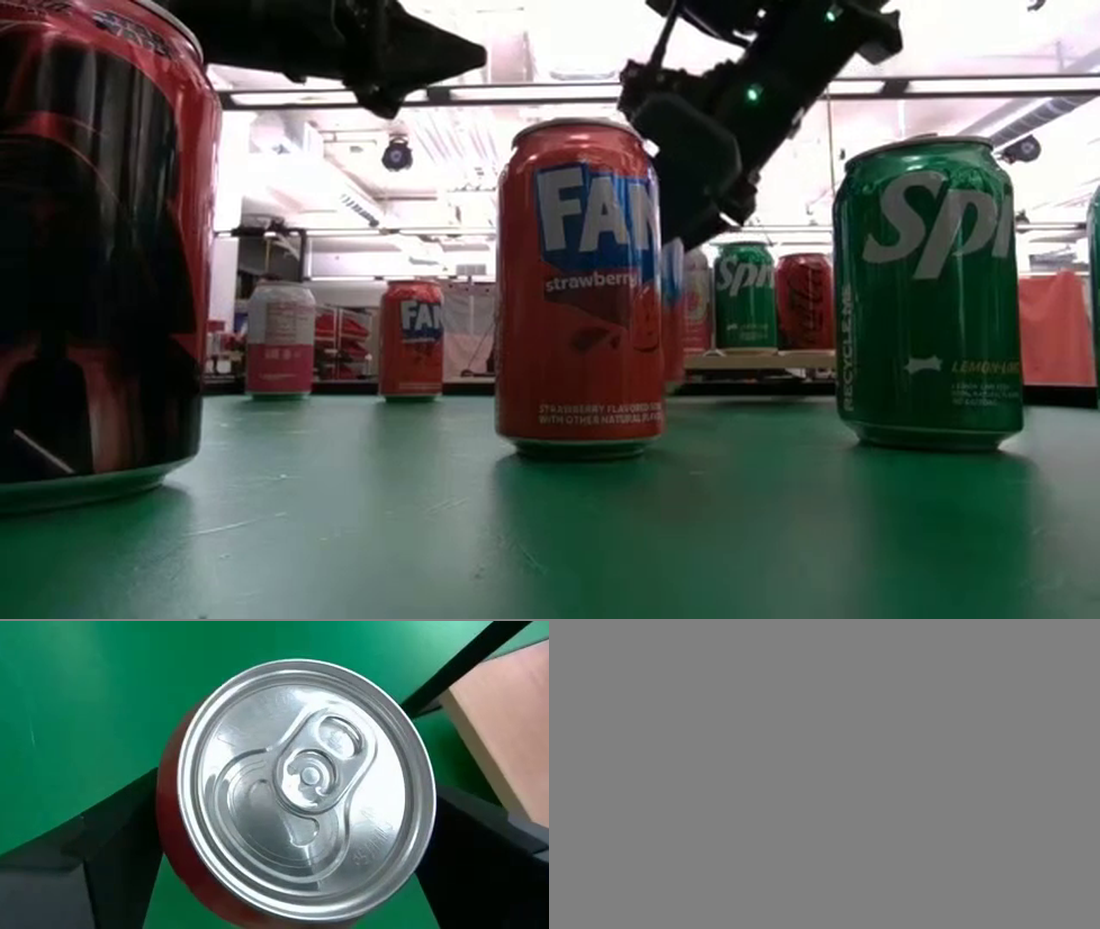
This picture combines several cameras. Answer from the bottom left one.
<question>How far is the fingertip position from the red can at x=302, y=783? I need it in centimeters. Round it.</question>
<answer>4 cm in a straight line.</answer>
